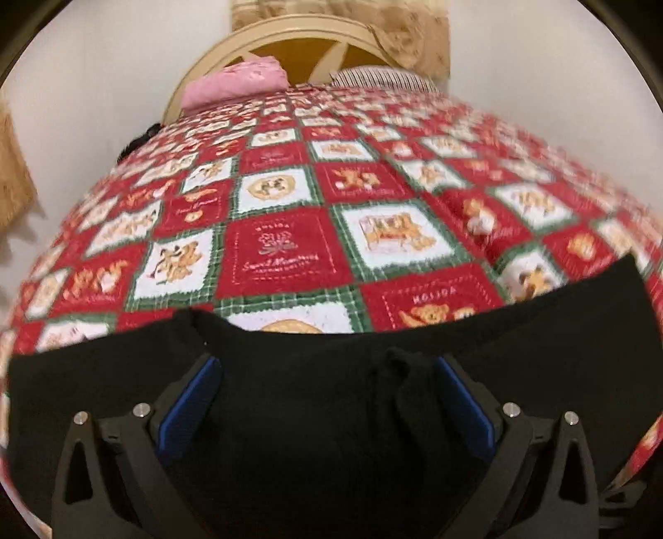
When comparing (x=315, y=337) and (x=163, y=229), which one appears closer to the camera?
(x=315, y=337)

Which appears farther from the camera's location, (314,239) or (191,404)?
(314,239)

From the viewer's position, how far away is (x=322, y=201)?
23.2cm

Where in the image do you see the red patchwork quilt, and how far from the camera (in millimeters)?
(290, 199), 238 millimeters

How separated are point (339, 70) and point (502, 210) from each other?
1675 millimetres

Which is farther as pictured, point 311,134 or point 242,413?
point 311,134

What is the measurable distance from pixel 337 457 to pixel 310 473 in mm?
13

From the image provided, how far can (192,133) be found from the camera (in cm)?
61.1

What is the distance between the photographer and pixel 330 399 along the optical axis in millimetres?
100

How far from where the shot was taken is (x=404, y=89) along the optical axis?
102.8cm

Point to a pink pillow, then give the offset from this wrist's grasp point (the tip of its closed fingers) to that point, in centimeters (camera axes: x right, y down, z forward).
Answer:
(236, 83), offset (-44.3, -104.9, 80.0)

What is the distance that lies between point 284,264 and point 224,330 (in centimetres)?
7.0

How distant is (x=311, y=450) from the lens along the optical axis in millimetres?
85

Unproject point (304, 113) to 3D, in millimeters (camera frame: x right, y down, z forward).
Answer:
(-50, -430, 539)

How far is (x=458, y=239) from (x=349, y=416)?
0.541 feet

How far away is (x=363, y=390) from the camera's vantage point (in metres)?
0.102

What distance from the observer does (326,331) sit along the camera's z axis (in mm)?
141

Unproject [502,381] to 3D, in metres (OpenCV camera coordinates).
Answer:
(0.089, 0.048, 0.097)

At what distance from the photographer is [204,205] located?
251 mm
